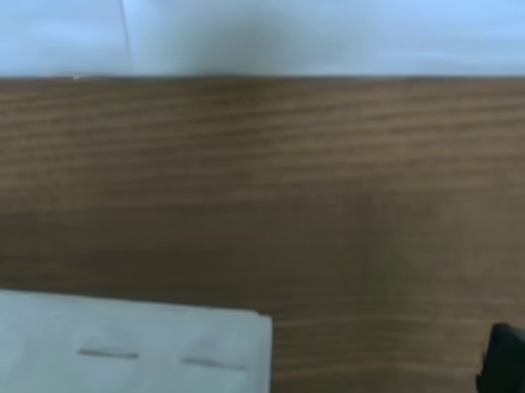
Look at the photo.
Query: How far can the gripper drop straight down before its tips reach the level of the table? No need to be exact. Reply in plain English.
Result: I'd estimate 15 centimetres.
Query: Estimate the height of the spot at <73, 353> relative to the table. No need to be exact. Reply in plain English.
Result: It's 9 centimetres up.
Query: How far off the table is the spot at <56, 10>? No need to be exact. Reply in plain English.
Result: It's 5 centimetres up.
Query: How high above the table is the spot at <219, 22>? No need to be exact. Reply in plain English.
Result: It's 4 centimetres up.
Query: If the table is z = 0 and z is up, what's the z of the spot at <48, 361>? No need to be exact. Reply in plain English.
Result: Its height is 9 centimetres.
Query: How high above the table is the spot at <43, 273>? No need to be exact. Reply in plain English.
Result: Its height is 0 centimetres.
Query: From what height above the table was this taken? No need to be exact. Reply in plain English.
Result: It's 25 centimetres up.
